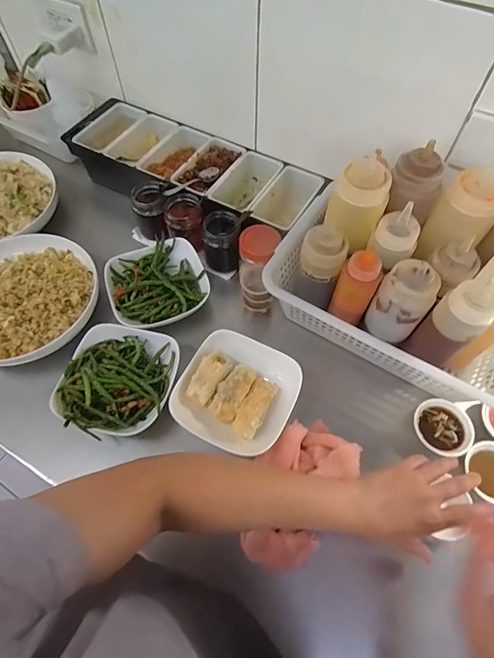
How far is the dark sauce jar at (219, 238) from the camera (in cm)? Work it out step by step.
Opposite edges: (222, 210), (218, 272)
True size ≈ 10.3 cm
Size in pixels = √((222 - 218)² + (272 - 210)²) = 62 px
Focal length ≈ 380 px
Distance = focal length · true size / size in pixels = 380 · 10.3 / 62 = 63.1 cm
